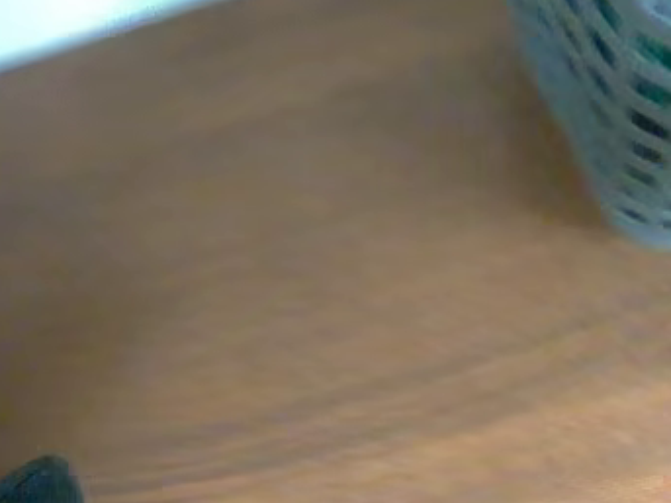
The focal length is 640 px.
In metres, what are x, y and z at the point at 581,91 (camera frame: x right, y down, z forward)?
(0.123, -0.080, 0.306)

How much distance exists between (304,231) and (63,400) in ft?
0.63

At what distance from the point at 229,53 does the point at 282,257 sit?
0.20 meters

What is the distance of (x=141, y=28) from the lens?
1.913ft

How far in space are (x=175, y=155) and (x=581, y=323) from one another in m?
0.32

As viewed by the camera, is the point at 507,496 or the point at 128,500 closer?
the point at 507,496

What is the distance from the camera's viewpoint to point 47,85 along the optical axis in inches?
22.83

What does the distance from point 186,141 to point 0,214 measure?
15.4cm

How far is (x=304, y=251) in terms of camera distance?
437 mm

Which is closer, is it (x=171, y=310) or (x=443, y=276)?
(x=443, y=276)

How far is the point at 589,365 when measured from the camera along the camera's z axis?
1.154 ft

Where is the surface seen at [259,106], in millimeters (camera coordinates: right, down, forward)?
(-57, -112, 507)

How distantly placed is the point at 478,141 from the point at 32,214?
13.46 inches

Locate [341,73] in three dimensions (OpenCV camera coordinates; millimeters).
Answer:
(6, -138, 500)

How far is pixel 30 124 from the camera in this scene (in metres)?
0.56

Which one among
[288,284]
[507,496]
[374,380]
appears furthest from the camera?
[288,284]

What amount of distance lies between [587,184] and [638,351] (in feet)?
0.38

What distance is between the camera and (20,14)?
1.881 feet

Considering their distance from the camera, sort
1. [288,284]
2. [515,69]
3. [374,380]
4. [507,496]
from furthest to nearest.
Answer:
[515,69] > [288,284] > [374,380] > [507,496]

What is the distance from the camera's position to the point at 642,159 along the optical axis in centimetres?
27.5

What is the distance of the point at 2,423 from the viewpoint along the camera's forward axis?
0.44m

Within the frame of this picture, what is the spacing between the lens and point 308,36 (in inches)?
20.77

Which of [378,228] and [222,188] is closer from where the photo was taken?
[378,228]
